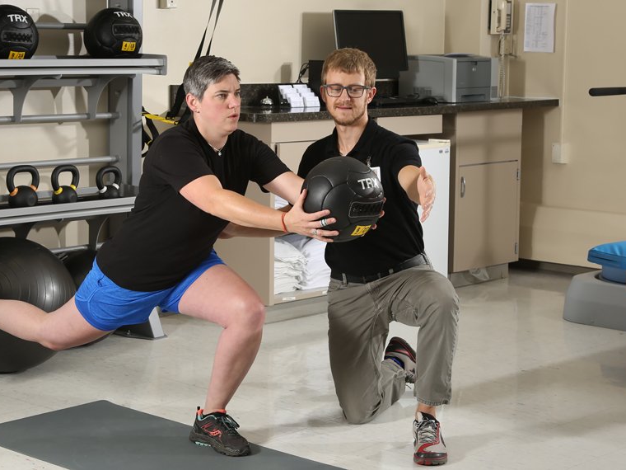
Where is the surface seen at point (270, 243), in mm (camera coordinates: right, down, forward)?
(-201, 41, 4976)

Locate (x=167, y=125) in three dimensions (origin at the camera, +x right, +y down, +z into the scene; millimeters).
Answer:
(-721, -541, 5189)

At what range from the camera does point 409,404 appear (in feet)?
12.6

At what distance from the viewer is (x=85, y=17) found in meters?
4.82

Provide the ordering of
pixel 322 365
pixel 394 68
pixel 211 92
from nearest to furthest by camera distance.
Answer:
pixel 211 92, pixel 322 365, pixel 394 68

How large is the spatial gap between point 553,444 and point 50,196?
2386 millimetres

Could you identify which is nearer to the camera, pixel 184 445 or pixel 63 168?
pixel 184 445

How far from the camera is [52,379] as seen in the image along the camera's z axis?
4092mm

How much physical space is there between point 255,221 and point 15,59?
5.39ft

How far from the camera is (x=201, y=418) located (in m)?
3.31

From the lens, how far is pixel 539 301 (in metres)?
5.69

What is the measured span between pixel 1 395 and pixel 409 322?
1575mm

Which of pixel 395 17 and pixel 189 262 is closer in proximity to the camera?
pixel 189 262

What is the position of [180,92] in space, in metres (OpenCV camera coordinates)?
(-0.60, -0.64, 4.72)

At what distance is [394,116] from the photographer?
5.48m

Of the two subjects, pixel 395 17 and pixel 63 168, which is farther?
pixel 395 17

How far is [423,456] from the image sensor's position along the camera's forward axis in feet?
10.5

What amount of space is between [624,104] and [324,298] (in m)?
2.18

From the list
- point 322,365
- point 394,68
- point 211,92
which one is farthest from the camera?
point 394,68

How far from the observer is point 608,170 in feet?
20.5

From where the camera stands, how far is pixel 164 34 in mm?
5142

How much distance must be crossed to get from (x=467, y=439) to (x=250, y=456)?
2.41ft

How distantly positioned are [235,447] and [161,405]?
0.64 meters
